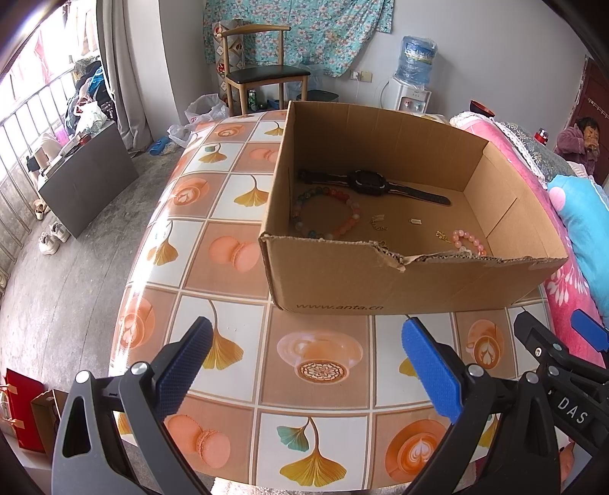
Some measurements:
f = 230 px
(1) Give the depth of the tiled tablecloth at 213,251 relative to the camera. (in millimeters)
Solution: 245 millimeters, roughly.
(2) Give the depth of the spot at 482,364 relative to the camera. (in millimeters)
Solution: 175 millimeters, roughly.
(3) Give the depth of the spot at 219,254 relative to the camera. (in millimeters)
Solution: 242 millimeters, roughly.
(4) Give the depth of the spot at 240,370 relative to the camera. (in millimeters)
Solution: 178 millimeters, roughly.
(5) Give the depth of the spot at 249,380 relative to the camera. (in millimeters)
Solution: 174 millimeters, roughly.
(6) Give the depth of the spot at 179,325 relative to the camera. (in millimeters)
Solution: 195 millimeters, roughly.
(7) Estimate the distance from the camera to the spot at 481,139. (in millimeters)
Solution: Roughly 237 millimeters from the viewpoint.
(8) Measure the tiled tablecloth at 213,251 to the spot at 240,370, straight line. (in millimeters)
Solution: Around 130 millimeters, point to point.
